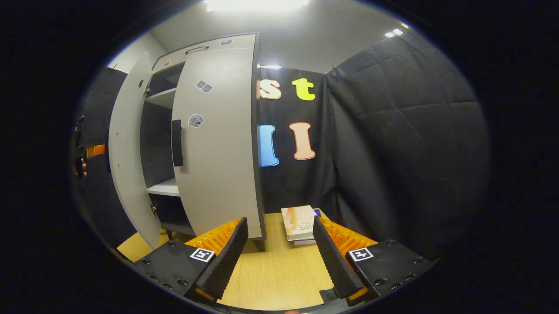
Taking 900 millimeters as the threshold, is the white shelf @ [163, 189] beyond it from the camera? Answer yes or no.
Answer:
No.
How far from the camera would you say pixel [362, 164] is? Measure in millimetres.
Answer:
806 millimeters.
Is pixel [377, 234] farther from the camera than pixel [191, 106], or is it the other way around?
Answer:
Pixel [377, 234].
Depth order question: does pixel [374, 212] come after pixel [165, 177] going away from the camera? Answer yes or no.
Answer:
Yes.
Which of these is closer to the viewer: pixel [214, 88] or pixel [289, 134]?
Answer:
Pixel [214, 88].
Calculate the distance from the white shelf @ [163, 189] to pixel [214, 88]. Measure in millimetres.
Answer:
505 millimeters.
